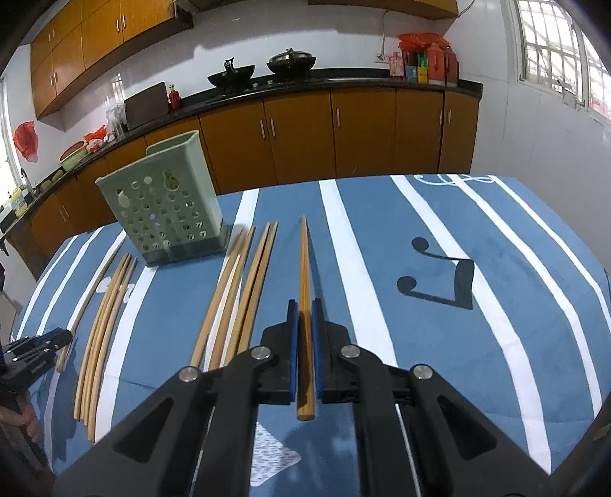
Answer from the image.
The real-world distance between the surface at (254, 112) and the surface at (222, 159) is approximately 1.1 feet.
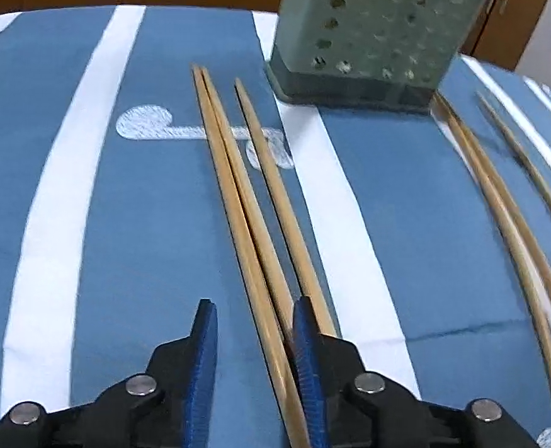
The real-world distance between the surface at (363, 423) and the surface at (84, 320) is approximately 0.3 feet.
